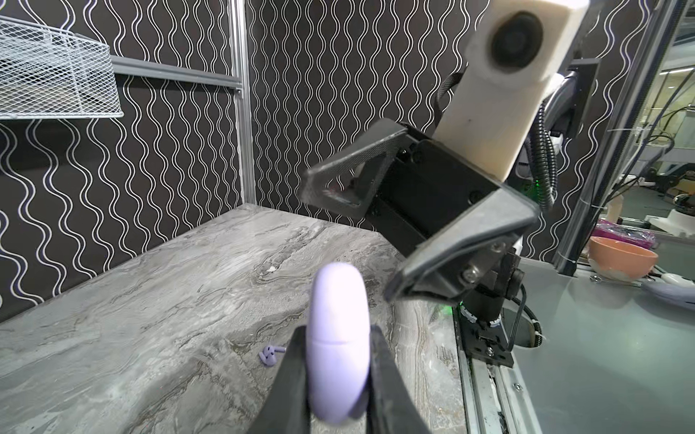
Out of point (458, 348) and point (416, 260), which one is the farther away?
point (458, 348)
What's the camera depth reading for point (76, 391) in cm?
31.3 cm
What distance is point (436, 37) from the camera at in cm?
60.7 cm
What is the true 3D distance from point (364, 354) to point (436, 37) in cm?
72.4 cm
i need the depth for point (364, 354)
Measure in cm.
6.8 cm
